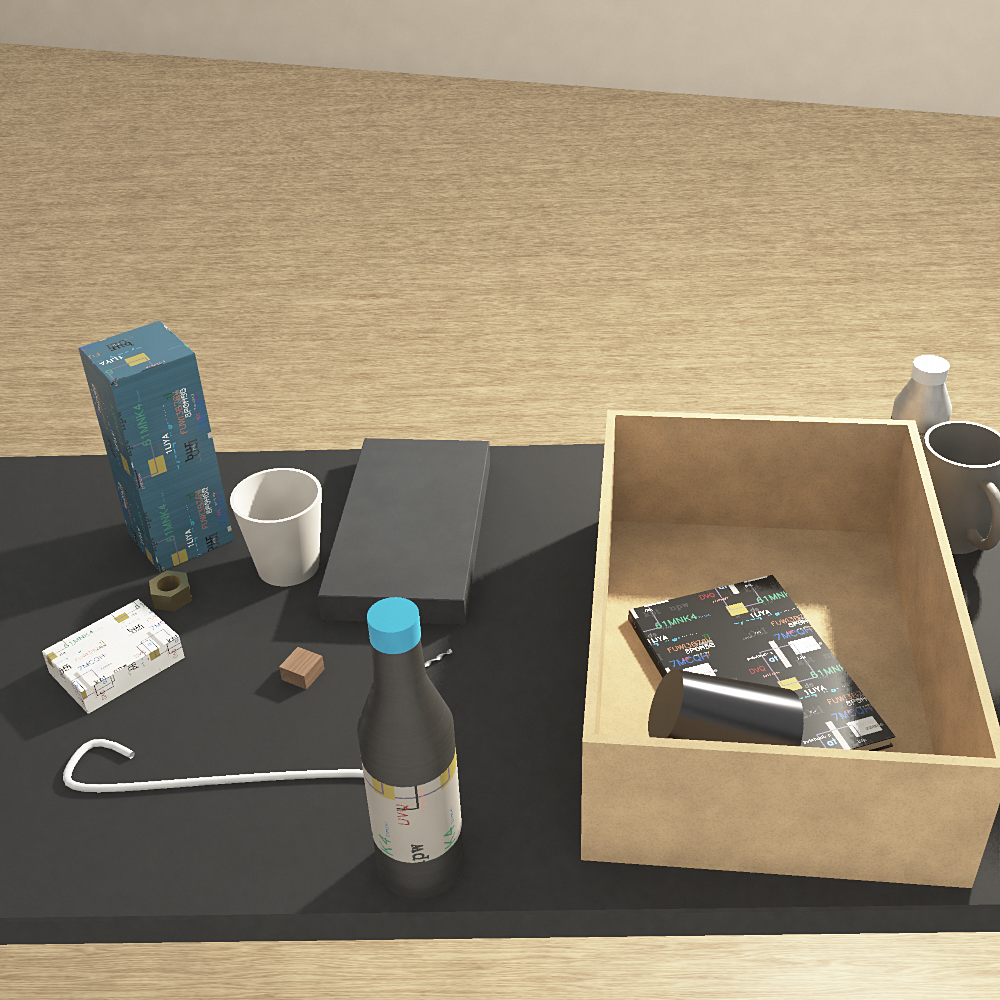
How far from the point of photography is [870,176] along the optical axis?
3412mm

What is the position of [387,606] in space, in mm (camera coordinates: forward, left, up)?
(725, 65, -62)

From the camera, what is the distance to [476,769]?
0.92m

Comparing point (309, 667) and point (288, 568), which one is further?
point (288, 568)

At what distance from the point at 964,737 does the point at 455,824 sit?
0.34 m

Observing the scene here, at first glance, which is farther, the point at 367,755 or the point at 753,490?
the point at 753,490

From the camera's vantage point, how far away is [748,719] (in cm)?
83.5

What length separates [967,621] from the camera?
33.85 inches

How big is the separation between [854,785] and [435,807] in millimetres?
263

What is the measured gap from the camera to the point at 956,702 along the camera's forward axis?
86.0 centimetres

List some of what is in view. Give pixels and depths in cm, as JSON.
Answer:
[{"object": "mug", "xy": [966, 484], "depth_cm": 105.5}, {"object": "block", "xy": [302, 668], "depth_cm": 99.2}]

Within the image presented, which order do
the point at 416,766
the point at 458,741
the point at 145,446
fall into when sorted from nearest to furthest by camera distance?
1. the point at 416,766
2. the point at 458,741
3. the point at 145,446

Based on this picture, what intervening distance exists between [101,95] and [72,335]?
5.374 ft

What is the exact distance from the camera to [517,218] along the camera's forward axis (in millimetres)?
3270

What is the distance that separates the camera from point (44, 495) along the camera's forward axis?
1213 mm

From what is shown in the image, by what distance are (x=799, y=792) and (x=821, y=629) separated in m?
0.26

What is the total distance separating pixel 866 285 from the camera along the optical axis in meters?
2.92

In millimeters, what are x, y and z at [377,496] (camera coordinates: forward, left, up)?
(1147, 113, 3)
